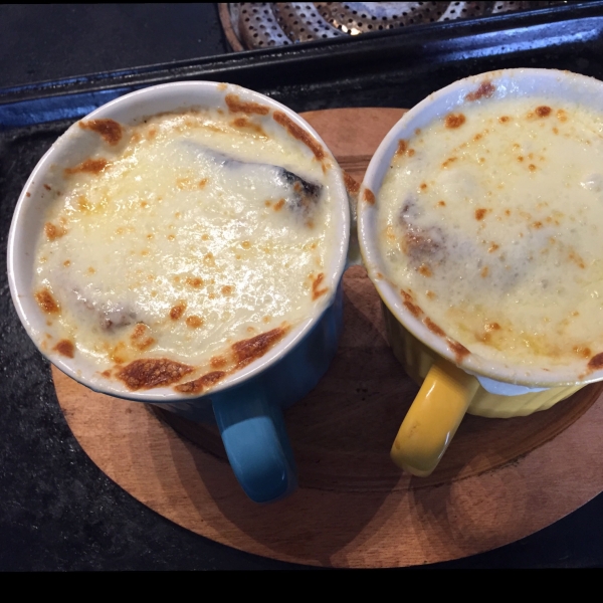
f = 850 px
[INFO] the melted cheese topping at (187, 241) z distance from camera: 32.0 cm
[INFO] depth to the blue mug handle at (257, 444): 28.6 cm
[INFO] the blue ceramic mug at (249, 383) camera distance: 29.4 cm
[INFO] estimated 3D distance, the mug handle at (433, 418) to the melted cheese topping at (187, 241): 11.2 cm
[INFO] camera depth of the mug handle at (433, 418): 28.5 cm
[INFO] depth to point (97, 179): 33.7 cm
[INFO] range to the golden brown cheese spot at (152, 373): 29.9 cm
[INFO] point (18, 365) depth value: 38.9 cm
